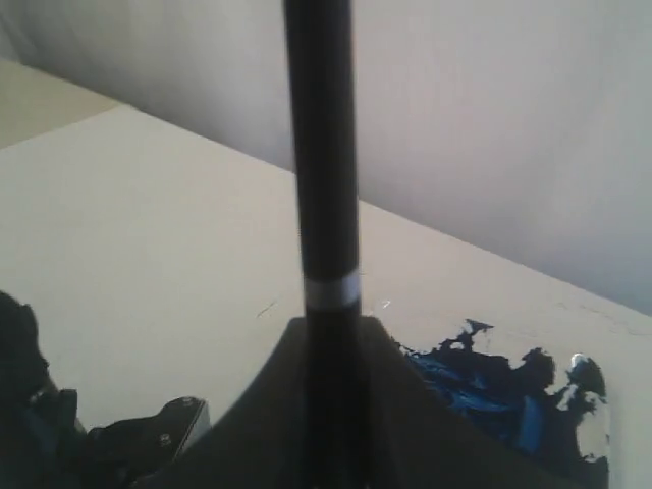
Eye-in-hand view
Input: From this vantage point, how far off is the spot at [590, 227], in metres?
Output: about 0.614 m
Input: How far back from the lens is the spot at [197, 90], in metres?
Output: about 1.029 m
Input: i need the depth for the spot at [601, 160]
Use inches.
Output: about 22.4 in
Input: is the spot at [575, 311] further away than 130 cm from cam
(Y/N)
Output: N
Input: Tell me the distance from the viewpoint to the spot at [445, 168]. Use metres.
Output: about 0.712 m
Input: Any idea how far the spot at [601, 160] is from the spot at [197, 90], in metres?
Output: about 0.761 m
